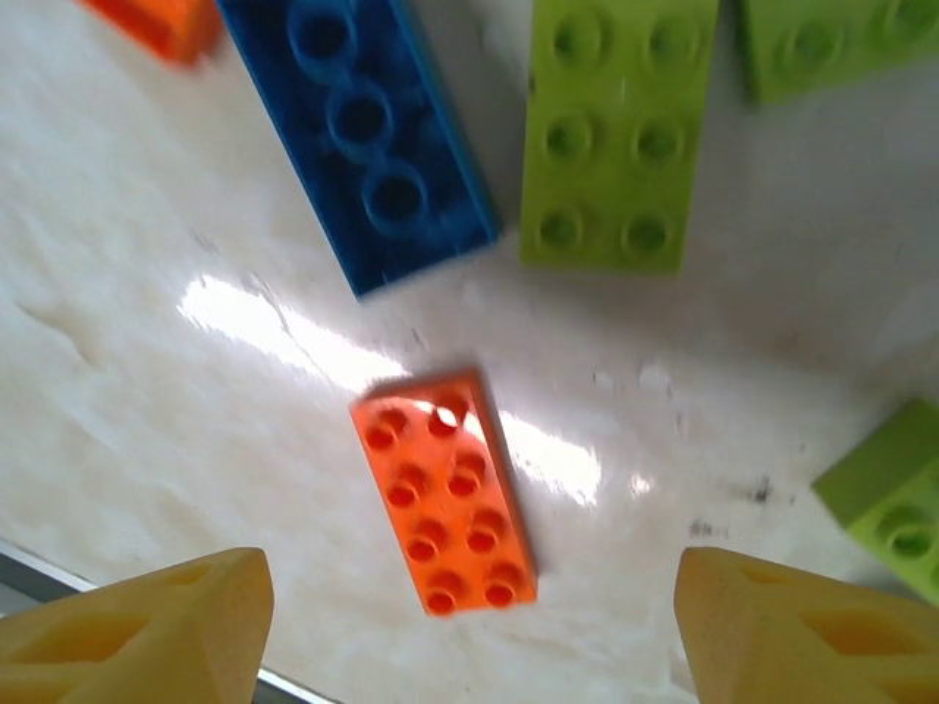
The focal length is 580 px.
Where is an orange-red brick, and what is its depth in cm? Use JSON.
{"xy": [443, 492], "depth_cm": 14.4}
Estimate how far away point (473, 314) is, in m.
0.14
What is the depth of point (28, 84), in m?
0.14
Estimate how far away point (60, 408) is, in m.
0.17
